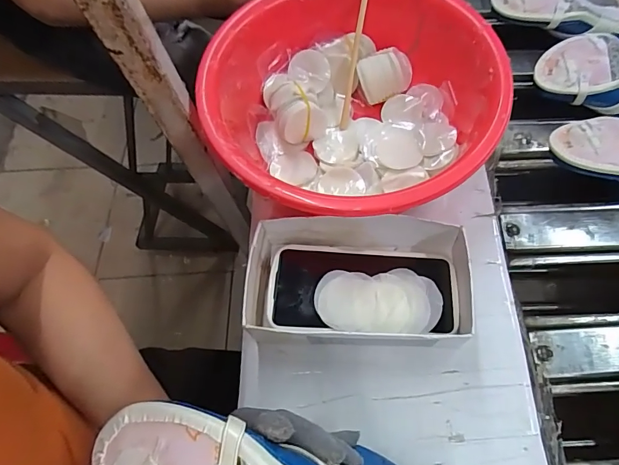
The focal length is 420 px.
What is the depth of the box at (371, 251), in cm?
38.1
